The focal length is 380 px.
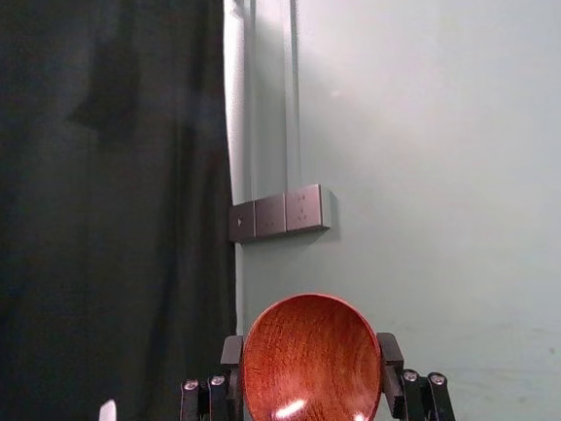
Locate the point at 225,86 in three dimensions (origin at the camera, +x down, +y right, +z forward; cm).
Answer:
(-32.8, -14.6, 100.6)

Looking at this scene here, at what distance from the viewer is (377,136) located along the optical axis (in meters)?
0.74

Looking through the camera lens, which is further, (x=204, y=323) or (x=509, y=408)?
(x=204, y=323)

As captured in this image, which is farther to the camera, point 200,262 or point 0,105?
point 200,262

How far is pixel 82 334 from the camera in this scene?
72.2cm

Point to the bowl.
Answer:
[310,362]

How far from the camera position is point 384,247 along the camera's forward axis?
2.285 ft

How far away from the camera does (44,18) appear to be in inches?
30.02

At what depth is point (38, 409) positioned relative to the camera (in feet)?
2.18

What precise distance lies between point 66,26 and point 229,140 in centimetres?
41.6

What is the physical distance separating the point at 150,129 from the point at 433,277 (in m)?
0.67

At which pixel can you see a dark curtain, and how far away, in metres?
(98, 208), 0.774 metres

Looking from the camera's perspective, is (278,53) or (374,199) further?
(278,53)

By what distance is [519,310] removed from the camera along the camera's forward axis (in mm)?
554

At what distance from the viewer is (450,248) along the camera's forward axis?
626mm

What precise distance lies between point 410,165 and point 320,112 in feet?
0.80

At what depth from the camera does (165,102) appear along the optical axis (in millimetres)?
901

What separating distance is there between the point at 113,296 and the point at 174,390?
0.23 m

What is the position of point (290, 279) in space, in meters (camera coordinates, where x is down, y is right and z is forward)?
(0.146, 0.021, 0.814)
